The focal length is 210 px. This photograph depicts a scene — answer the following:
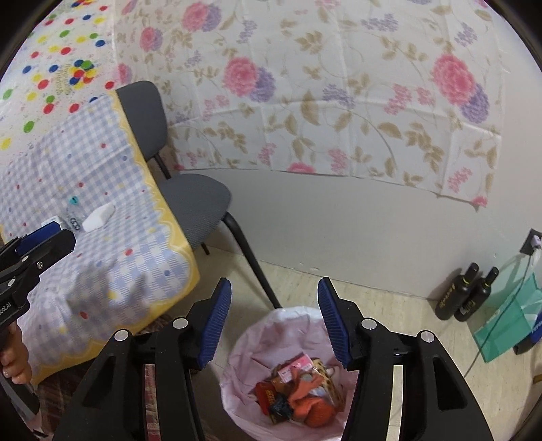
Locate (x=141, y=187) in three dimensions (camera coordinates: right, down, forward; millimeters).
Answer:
(-385, -129, 511)

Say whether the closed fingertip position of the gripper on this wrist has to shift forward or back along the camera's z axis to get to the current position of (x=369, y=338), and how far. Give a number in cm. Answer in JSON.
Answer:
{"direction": "back", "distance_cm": 6.3}

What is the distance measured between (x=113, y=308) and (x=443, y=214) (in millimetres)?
707

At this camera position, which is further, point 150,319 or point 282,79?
point 282,79

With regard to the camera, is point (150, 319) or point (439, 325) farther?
point (439, 325)

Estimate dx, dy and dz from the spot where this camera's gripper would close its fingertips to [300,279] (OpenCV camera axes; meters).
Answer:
(0.099, 0.142, 0.639)

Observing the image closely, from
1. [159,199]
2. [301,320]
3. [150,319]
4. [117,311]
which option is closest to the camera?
[117,311]

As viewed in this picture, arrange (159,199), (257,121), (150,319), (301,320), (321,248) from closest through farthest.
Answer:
(150,319) < (301,320) < (159,199) < (257,121) < (321,248)

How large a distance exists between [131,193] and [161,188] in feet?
0.392

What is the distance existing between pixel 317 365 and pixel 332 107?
57.0 centimetres

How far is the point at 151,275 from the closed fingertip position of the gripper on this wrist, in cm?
22.5

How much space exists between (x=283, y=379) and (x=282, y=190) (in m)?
0.503

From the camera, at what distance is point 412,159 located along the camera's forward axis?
0.369 metres

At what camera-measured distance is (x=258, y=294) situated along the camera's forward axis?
746 millimetres

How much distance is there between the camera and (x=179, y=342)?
6.4 cm

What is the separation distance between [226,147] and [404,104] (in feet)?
1.610

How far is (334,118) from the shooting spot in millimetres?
399

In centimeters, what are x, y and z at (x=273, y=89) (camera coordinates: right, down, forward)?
(-0.1, -33.4, 41.2)

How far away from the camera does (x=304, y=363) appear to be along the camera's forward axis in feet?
1.288

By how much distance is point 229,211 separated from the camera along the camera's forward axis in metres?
0.759

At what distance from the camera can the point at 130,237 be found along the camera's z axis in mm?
311

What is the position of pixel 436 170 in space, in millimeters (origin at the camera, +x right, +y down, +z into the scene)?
(365, -137, 348)

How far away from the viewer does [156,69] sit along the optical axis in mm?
477

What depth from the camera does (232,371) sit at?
0.293 metres

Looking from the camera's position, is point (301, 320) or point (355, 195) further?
point (355, 195)

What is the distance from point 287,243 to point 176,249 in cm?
47.8

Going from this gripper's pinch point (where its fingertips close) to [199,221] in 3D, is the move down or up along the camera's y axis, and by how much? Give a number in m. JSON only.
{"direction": "up", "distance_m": 0.052}
